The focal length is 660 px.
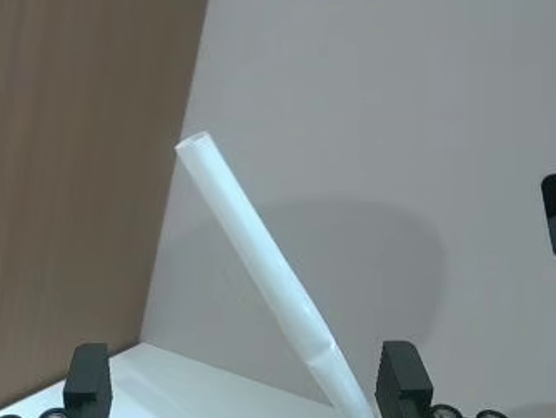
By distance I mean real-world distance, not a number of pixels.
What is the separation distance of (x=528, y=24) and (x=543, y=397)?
0.37 metres

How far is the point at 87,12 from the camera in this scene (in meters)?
0.53

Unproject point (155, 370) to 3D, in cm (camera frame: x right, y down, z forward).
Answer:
(-13.7, 18.0, 71.5)

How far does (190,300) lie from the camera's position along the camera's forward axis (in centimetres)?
77.1

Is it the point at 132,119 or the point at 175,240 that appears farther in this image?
the point at 175,240

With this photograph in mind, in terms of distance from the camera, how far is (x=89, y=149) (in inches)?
22.98

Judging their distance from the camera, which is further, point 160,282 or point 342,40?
point 160,282

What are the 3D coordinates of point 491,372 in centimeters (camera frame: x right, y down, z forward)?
(22.0, 17.0, 69.3)

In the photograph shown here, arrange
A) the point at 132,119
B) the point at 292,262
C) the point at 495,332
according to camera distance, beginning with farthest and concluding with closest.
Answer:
1. the point at 292,262
2. the point at 495,332
3. the point at 132,119

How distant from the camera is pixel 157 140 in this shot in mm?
710

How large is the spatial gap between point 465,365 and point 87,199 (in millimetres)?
423

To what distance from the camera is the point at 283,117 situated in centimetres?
73.1

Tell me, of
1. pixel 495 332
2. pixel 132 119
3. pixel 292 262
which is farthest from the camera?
pixel 292 262

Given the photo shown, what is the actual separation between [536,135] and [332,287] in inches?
10.16

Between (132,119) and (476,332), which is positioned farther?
(476,332)

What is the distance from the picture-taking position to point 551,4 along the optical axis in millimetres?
660

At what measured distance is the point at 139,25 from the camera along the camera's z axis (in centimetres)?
61.5

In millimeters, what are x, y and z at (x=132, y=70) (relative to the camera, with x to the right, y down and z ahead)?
(-140, -132, 621)

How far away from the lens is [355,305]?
0.72 m

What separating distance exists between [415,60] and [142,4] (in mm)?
283

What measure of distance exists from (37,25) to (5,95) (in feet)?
0.19

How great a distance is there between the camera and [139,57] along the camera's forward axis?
0.63m

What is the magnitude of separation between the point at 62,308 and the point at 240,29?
0.36 meters
